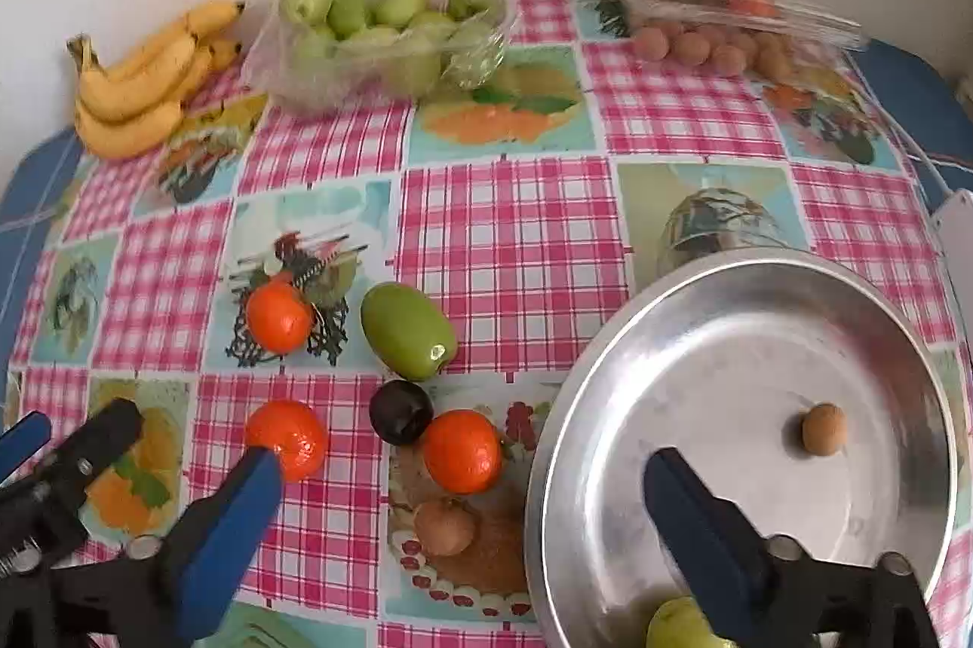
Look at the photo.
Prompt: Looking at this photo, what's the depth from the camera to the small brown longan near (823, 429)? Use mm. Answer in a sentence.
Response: The camera sees the small brown longan near (823, 429) at a depth of 164 mm.

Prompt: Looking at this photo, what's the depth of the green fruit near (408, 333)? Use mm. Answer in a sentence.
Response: The camera sees the green fruit near (408, 333) at a depth of 204 mm.

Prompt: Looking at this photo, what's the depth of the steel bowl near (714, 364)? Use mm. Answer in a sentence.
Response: The camera sees the steel bowl near (714, 364) at a depth of 202 mm.

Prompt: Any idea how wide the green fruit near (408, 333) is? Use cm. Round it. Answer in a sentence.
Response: To grasp the green fruit near (408, 333), the gripper must open about 4 cm.

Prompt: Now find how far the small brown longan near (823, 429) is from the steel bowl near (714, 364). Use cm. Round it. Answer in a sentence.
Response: The estimated distance from the small brown longan near (823, 429) to the steel bowl near (714, 364) is 7 cm.

